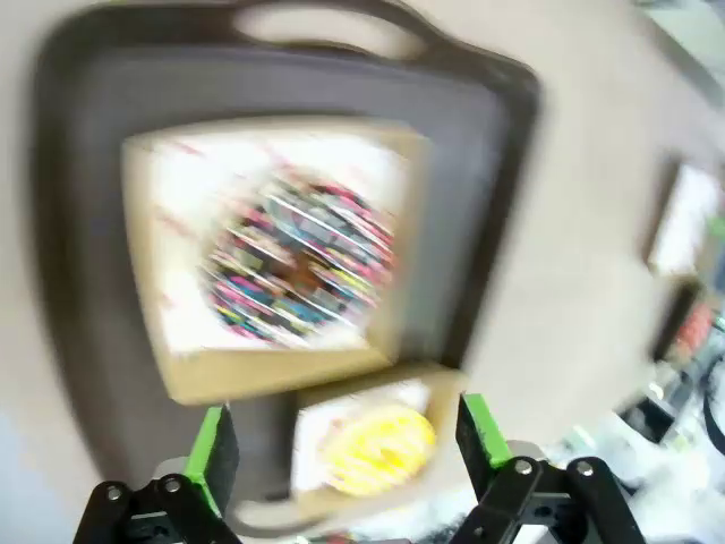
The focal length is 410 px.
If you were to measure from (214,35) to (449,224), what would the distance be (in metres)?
0.190

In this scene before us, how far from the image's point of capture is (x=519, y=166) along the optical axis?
0.823ft

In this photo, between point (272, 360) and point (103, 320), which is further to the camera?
point (272, 360)

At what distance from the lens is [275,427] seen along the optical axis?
301mm

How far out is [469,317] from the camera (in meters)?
0.305

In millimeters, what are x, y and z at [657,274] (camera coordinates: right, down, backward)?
(432, -8, -476)

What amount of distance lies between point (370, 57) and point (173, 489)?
0.217 metres

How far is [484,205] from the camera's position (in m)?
0.274

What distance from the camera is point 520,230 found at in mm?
313

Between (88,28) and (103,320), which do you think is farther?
(103,320)

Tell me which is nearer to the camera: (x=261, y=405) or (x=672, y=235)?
(x=261, y=405)

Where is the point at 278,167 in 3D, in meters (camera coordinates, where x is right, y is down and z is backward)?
(-0.039, -0.058, -0.203)

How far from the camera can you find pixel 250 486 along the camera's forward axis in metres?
0.323

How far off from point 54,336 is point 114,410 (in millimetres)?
77

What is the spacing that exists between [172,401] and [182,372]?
46mm

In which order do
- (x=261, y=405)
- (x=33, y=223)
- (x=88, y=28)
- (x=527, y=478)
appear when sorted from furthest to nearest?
(x=261, y=405)
(x=33, y=223)
(x=88, y=28)
(x=527, y=478)

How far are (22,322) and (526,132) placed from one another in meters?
0.341

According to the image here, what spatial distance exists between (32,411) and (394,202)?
0.939 feet

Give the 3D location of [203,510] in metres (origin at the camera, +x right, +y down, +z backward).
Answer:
(-0.034, 0.052, -0.079)

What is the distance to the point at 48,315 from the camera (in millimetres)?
181

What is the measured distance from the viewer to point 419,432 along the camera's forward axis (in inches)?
12.54

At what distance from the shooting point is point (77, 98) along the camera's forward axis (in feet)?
0.508

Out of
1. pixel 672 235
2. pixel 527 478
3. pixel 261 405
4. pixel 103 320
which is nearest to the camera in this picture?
pixel 527 478
